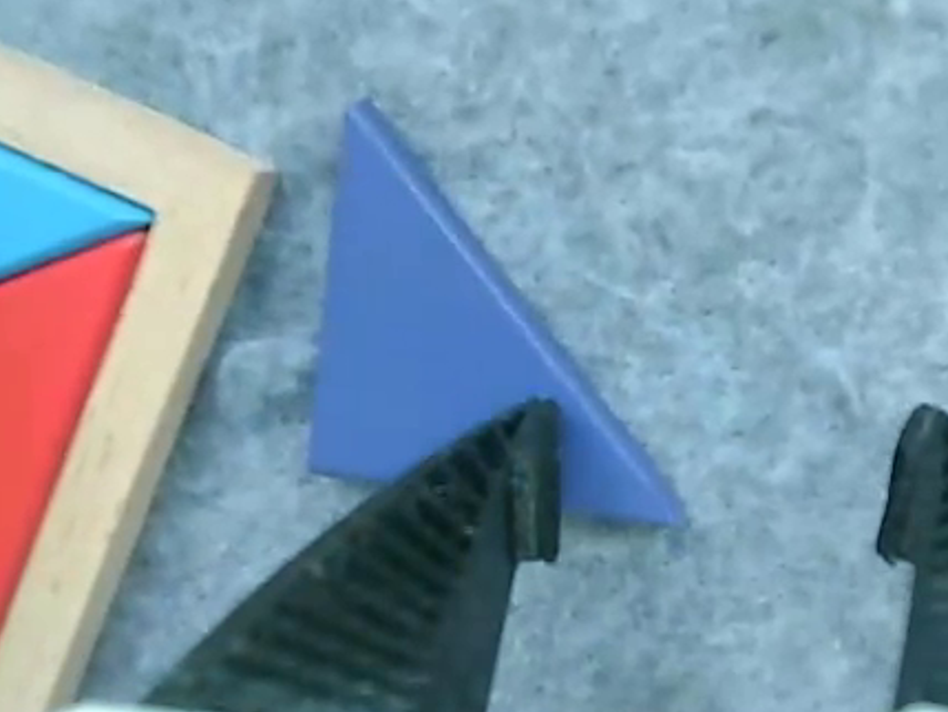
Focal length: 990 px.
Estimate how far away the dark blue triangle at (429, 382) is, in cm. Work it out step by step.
True span: about 3.6 cm
Opposite edges: (315, 472), (530, 305)
Span in pixels = sqrt((530 - 315)^2 + (472 - 305)^2) = 272 px
Distance from the camera = focal length * true span / span in pixels = 990 * 3.6 / 272 = 13.1 cm
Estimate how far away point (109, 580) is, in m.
0.132
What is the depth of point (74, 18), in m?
0.128
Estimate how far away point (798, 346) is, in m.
0.130
